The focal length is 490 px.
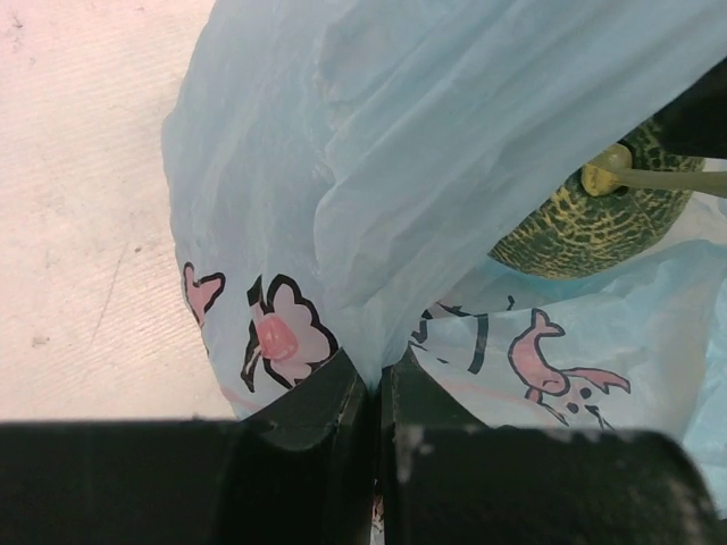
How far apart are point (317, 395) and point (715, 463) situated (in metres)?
0.237

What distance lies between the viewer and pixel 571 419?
25.1 centimetres

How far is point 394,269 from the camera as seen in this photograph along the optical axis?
4.70 inches

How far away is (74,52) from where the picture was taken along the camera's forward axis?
0.991 feet

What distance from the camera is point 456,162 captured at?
0.367 feet

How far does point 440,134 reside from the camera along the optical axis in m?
0.111

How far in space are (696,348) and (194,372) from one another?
28.1cm

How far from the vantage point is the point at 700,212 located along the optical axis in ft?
0.839

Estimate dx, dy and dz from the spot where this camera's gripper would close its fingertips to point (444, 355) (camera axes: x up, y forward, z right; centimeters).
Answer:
(-2.8, 12.6, 4.0)

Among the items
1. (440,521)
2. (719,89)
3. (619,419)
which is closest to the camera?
(440,521)

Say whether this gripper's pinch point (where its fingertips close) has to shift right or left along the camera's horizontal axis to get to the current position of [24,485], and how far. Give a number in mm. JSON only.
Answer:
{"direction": "left", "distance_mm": 27}

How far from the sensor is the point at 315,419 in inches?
3.11

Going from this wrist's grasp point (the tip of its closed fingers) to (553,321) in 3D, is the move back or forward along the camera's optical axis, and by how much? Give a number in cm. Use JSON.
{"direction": "forward", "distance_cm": 12.0}

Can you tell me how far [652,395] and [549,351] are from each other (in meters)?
0.057

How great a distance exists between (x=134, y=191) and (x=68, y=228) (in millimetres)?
41

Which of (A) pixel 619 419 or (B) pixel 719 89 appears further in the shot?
(A) pixel 619 419

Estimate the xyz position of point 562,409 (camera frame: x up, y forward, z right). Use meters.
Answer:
(-0.073, 0.254, 0.107)

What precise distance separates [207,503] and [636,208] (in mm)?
185

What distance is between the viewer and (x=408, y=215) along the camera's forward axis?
0.382 ft

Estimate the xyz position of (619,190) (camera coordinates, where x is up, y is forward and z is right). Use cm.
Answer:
(3.0, 17.2, 9.3)

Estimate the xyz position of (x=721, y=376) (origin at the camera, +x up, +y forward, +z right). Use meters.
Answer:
(-0.053, 0.235, 0.182)

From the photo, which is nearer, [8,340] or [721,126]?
[721,126]

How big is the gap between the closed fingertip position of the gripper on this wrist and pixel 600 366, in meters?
0.169

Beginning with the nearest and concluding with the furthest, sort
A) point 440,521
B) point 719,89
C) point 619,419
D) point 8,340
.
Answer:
point 440,521 < point 719,89 < point 619,419 < point 8,340

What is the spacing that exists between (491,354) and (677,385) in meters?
0.097

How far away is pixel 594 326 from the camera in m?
0.266

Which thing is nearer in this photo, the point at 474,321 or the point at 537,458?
the point at 537,458
